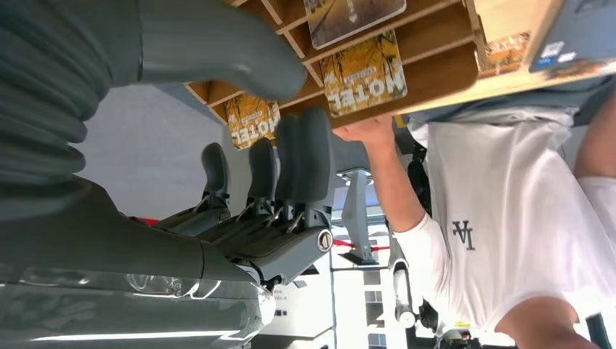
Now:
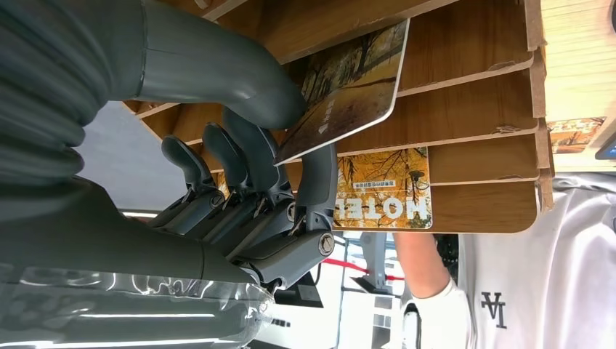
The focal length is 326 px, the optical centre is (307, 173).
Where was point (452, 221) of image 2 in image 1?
[421, 94]
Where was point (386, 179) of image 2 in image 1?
[368, 67]
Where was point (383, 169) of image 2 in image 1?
[365, 61]
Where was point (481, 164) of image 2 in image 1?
[434, 37]
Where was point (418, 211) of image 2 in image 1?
[395, 84]
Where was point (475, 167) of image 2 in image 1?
[431, 40]
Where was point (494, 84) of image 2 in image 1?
out of view
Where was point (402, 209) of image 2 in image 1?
[383, 86]
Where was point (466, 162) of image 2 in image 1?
[424, 39]
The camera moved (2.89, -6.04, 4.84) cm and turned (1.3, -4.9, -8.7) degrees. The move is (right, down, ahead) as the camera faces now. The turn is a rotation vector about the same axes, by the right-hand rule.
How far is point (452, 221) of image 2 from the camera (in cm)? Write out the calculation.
Match in image 1: (421, 94)
Lens distortion: small
Corrected for the turn = (421, 94) rotated by (-1.3, 4.9, 8.7) degrees = (463, 120)
Disparity in y = 120 - 221 = -101 px
Pixels from centre = 120 - 173 = -53 px
Depth = (focal length · move down - pixels from centre · move ahead) / disparity = (326 · (-6.04) - (-53) · 4.84) / (-101) = (-1969.04 - (-256.52)) / (-101) = -1712.52 / (-101) = 17.0 cm
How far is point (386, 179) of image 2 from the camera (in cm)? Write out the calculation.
Match in image 1: (368, 67)
Lens distortion: small
Corrected for the turn = (368, 67) rotated by (-1.3, 4.9, 8.7) degrees = (412, 86)
Disparity in y = 86 - 179 = -93 px
Pixels from centre = 86 - 173 = -87 px
Depth = (focal length · move down - pixels from centre · move ahead) / disparity = (326 · (-6.04) - (-87) · 4.84) / (-93) = (-1969.04 - (-421.08)) / (-93) = -1547.96 / (-93) = 16.6 cm
